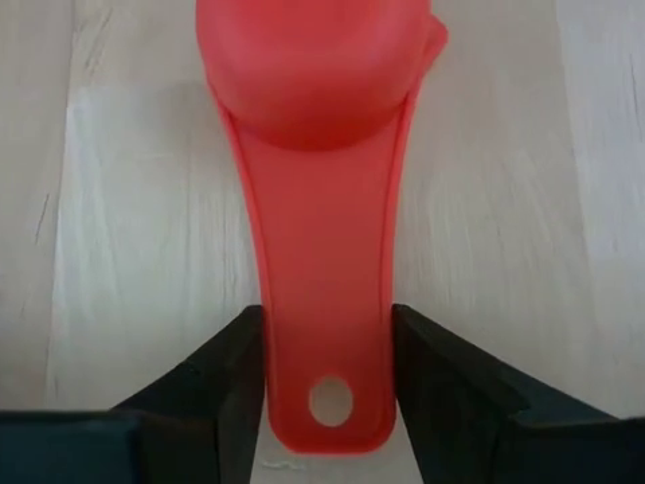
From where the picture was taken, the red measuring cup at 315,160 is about 10.8cm away.
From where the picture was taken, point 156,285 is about 10.7cm away.
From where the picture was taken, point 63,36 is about 11.2cm away.
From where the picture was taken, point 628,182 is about 10.9cm away.
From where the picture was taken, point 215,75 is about 10.2cm away.
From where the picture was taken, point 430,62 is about 11.4cm away.
